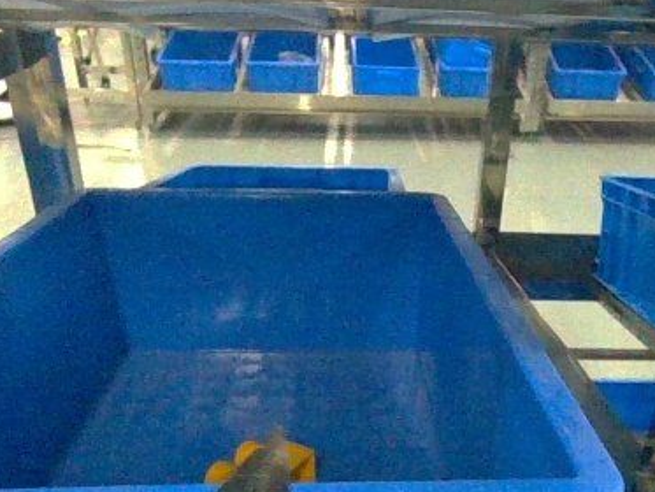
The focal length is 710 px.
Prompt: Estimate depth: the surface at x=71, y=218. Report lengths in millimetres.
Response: around 652 millimetres

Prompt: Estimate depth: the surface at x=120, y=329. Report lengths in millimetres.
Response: around 735 millimetres

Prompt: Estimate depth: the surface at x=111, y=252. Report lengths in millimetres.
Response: around 723 millimetres

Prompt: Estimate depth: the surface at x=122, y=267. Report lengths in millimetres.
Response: around 727 millimetres

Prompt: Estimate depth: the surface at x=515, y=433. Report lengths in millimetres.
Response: around 351 millimetres

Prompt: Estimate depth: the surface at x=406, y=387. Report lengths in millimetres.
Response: around 666 millimetres

